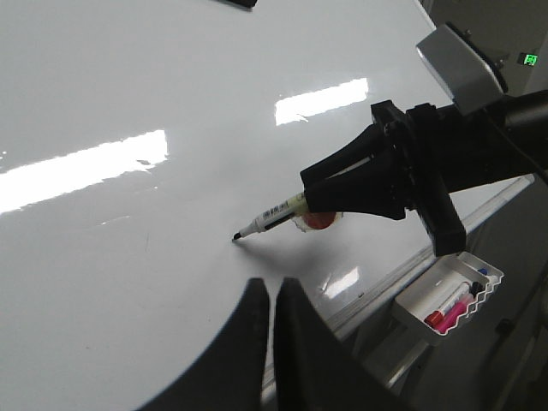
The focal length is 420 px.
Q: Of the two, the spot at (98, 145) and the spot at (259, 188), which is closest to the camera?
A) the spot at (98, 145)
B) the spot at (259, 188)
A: A) the spot at (98, 145)
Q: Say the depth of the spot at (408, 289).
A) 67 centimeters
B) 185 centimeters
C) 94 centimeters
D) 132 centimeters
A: A) 67 centimeters
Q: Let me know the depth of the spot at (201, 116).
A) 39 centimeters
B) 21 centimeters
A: A) 39 centimeters
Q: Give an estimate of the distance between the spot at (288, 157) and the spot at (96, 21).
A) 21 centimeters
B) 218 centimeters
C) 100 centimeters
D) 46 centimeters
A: A) 21 centimeters
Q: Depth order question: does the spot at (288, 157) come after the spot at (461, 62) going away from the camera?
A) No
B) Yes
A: B) Yes
